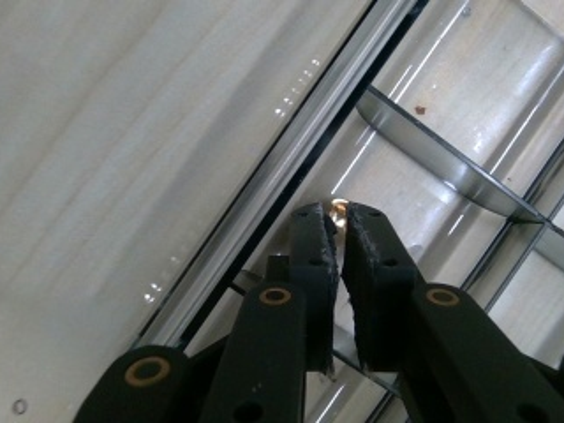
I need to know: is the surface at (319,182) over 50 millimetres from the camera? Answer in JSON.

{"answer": true}

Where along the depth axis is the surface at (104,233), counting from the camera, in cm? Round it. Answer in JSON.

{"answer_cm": 12}

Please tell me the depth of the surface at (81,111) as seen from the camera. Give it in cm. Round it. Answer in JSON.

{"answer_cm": 12}

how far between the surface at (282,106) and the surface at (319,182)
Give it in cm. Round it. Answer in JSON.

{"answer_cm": 3}

